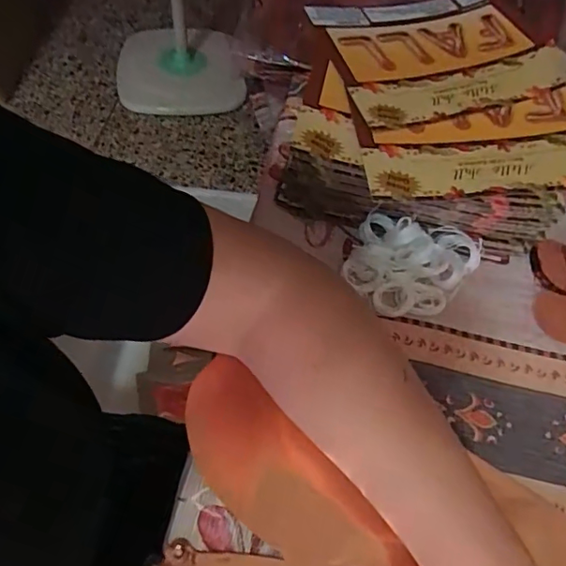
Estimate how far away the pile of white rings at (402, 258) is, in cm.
41.0
